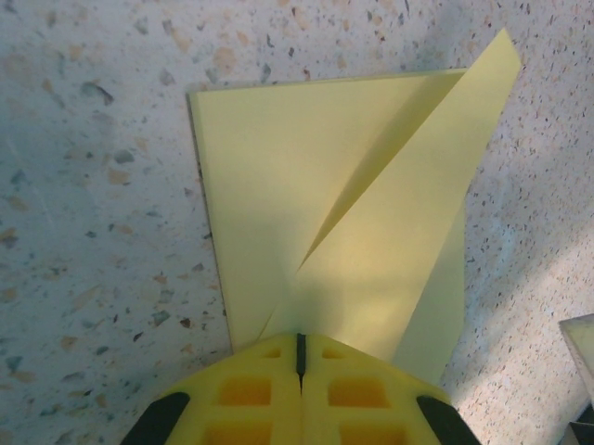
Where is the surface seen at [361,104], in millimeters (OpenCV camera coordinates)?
(16, -29, 88)

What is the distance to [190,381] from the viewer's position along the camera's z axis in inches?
2.68

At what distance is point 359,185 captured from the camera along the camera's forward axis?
9.5cm

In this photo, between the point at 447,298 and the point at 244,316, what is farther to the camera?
the point at 447,298

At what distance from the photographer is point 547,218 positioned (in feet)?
0.58

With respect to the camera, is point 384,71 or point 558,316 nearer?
point 384,71

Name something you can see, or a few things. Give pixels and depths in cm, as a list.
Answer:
- speckled counter [92,232]: 6.1 cm

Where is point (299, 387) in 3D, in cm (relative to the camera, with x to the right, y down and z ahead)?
(0.0, 3.0, 6.6)

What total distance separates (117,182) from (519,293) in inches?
7.35

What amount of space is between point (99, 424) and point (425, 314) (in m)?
0.10

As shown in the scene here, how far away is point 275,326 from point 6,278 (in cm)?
5.5

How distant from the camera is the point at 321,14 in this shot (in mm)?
77

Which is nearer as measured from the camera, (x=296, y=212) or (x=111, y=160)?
(x=111, y=160)

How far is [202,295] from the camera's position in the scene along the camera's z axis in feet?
0.25

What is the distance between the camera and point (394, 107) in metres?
0.09

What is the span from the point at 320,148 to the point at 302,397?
0.05 metres

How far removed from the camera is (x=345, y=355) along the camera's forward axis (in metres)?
0.08

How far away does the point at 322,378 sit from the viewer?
69mm
